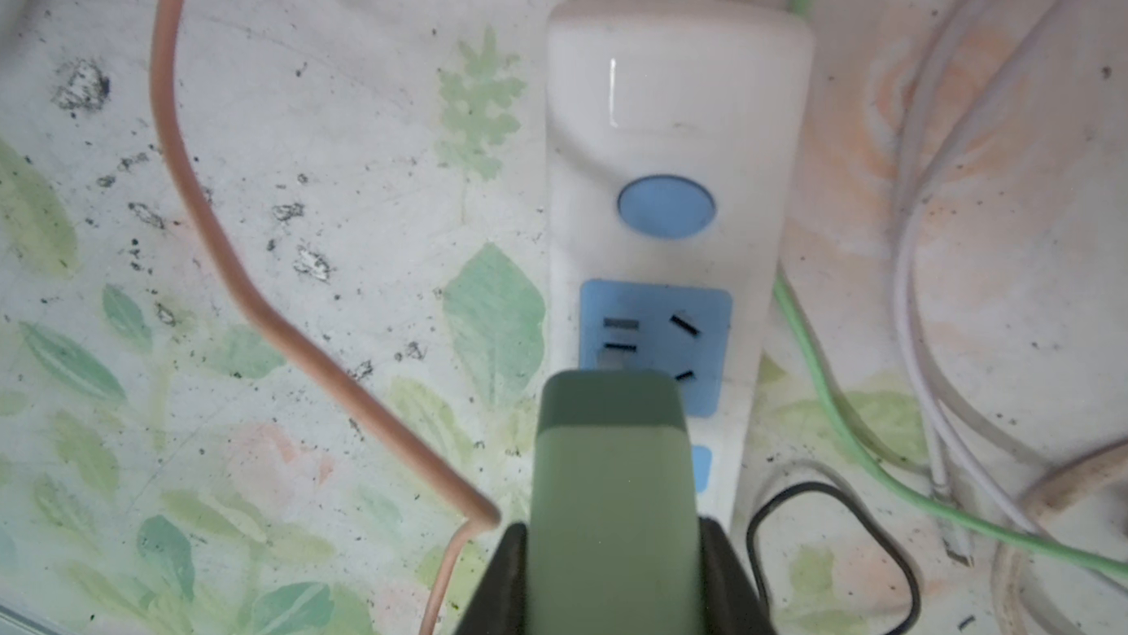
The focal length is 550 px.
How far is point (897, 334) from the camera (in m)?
0.149
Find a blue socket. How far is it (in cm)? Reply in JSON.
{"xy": [654, 343], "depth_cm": 12.7}
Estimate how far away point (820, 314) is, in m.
0.153
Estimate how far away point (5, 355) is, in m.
0.183
